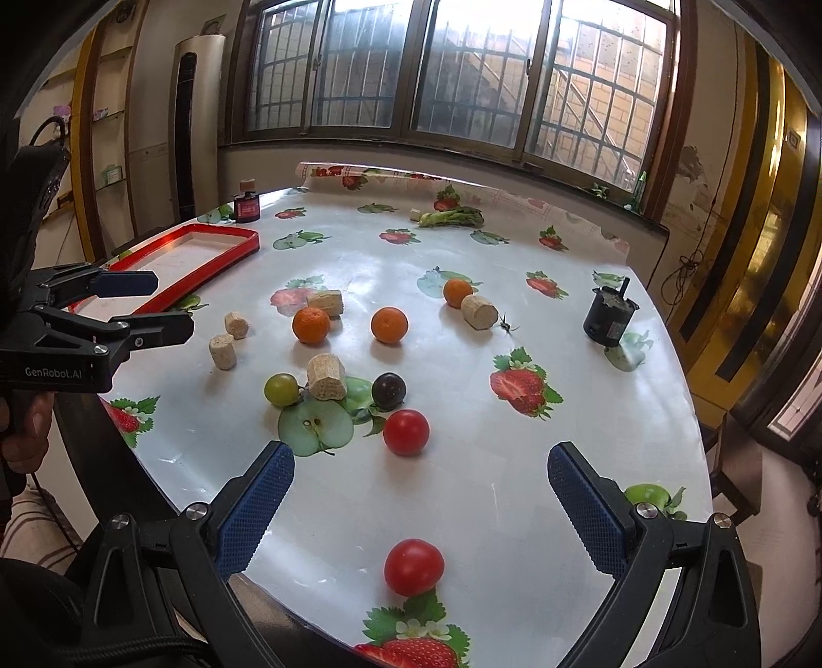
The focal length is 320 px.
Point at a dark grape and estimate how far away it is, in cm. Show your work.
Position in the image: (389, 388)
Edges: (375, 404), (401, 378)
Apparent size = sqrt((401 - 375)^2 + (404 - 378)^2) = 37 px
True size ≈ 2.8 cm
Depth = focal length * true size / apparent size = 320 * 2.8 / 37 = 24.2 cm
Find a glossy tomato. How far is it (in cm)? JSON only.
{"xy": [415, 564], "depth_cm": 13.6}
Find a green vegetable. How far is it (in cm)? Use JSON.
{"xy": [466, 217], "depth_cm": 63.6}
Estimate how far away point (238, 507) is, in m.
0.067
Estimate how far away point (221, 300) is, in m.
0.330
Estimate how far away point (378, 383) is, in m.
0.243
